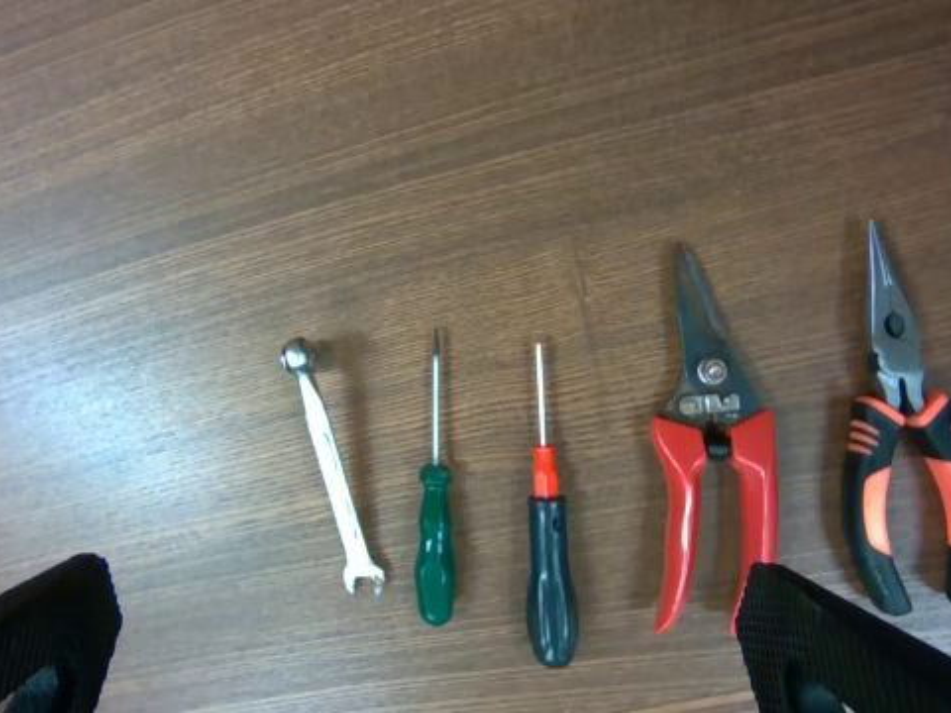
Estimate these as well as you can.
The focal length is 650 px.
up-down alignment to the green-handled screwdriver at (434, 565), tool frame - down by 13.9 centimeters
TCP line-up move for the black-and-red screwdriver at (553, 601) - right by 5.6 centimeters, then down by 14.7 centimeters
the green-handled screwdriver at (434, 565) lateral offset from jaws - right by 0.3 centimeters
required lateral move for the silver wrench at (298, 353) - left
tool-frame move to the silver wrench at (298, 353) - left by 5.9 centimeters, then down by 4.9 centimeters, then forward by 19.1 centimeters
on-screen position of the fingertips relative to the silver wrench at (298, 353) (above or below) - below
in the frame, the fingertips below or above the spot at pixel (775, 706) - above
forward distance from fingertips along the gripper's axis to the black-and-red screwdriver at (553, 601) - 14.2 centimeters
